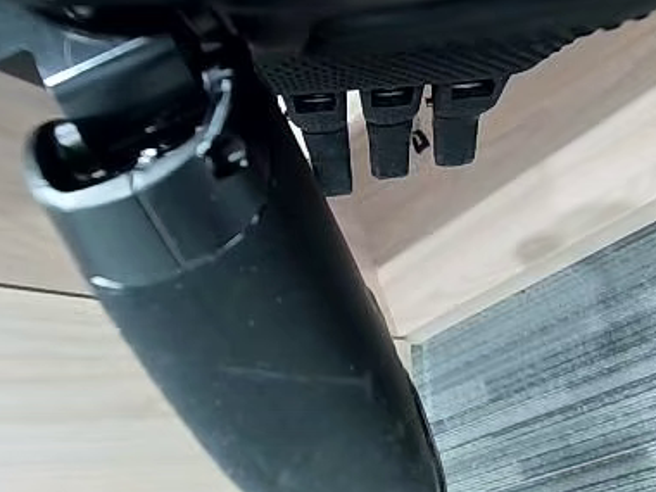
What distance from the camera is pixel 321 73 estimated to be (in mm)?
76

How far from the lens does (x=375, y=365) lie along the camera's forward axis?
0.07 metres

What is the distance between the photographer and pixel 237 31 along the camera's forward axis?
5.8 centimetres

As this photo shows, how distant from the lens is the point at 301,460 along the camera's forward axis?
0.239ft

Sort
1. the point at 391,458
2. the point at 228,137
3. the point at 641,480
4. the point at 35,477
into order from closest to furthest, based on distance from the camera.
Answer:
the point at 228,137 → the point at 391,458 → the point at 35,477 → the point at 641,480

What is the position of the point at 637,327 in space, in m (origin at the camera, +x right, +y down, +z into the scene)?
(0.319, 0.083, 0.547)

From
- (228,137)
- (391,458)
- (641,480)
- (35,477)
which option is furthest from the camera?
(641,480)

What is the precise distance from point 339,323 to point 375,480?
2.8 centimetres

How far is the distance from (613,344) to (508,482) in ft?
0.66

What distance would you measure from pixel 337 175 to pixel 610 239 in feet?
1.62

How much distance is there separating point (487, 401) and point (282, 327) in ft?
2.08

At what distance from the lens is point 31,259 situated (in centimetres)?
40.3

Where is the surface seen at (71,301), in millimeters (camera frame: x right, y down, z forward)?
(-203, 43, 410)

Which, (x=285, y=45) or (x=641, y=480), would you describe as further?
(x=641, y=480)

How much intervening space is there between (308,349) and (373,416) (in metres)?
0.02

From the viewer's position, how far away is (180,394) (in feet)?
0.22

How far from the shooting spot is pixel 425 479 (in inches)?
3.34

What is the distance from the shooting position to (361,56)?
69 millimetres

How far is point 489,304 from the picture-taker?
2.117ft

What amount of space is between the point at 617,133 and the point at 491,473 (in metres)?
0.41

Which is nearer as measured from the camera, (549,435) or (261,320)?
(261,320)

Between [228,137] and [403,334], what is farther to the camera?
[403,334]

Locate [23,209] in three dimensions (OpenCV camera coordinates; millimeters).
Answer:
(-246, -30, 414)
